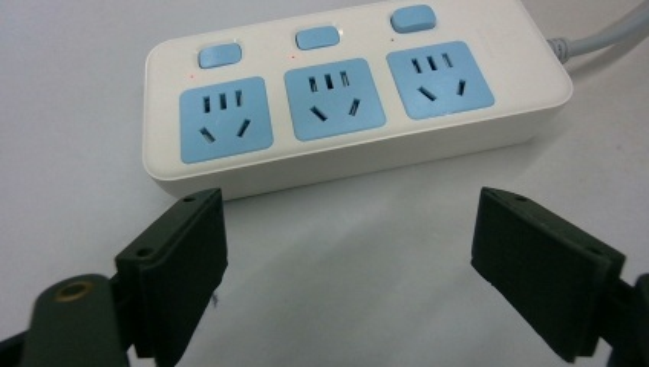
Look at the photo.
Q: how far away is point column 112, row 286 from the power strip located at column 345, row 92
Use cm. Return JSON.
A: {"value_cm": 10.1}
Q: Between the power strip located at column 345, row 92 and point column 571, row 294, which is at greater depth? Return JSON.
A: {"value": "power strip located at column 345, row 92"}
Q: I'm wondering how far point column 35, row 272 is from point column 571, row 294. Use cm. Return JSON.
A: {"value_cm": 18.2}
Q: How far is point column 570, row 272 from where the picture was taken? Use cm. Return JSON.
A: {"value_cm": 6.5}
